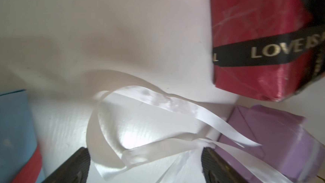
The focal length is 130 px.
3 centimeters forward along the gripper axis — would that still leave it short of the white ribbon at [152, 102]?
=> Yep.
Tell me if the tool tip is pointed at the white ribbon at [152, 102] with no more than 2 centimeters of miss.
=> Yep.
